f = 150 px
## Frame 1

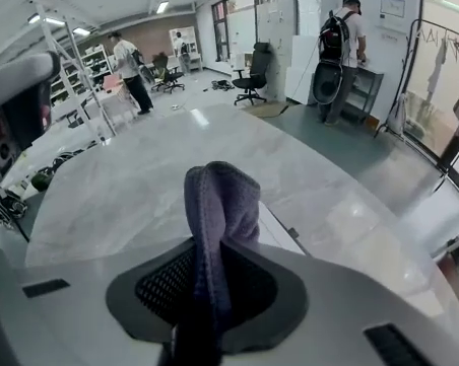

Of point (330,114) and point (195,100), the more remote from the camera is point (195,100).
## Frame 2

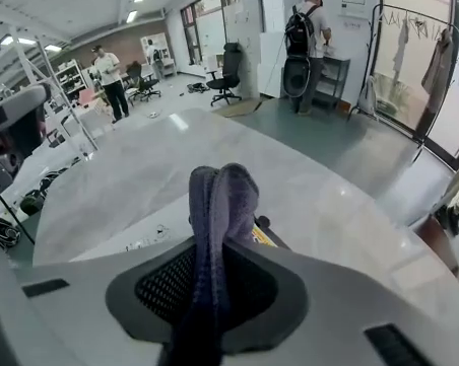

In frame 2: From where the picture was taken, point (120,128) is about 8.1 ft away.
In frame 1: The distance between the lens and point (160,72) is 10.4 ft.
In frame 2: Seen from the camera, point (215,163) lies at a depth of 1.1 ft.
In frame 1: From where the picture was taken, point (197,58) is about 14.4 ft away.
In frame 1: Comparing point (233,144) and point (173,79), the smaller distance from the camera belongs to point (233,144).
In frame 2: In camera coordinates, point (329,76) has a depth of 4.8 ft.
